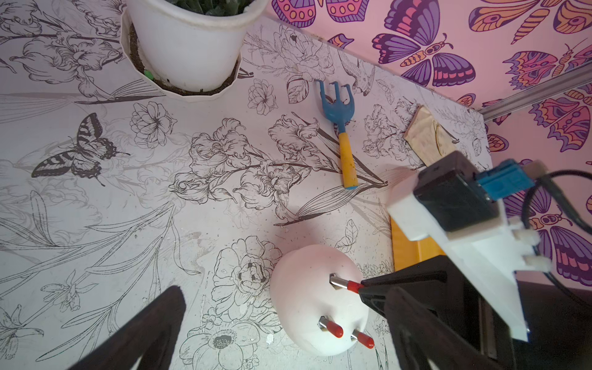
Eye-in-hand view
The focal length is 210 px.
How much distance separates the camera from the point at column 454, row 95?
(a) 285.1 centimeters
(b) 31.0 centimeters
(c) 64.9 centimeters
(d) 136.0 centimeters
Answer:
(c)
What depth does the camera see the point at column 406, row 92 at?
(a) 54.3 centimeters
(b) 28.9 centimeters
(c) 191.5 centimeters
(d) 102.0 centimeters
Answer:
(a)
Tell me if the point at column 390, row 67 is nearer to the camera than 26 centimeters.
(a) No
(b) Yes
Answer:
(a)
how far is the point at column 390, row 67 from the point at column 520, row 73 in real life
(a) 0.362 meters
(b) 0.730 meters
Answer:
(a)
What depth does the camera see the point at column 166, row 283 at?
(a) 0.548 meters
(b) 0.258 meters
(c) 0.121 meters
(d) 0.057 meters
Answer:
(b)
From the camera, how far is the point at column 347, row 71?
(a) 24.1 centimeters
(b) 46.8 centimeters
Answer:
(b)
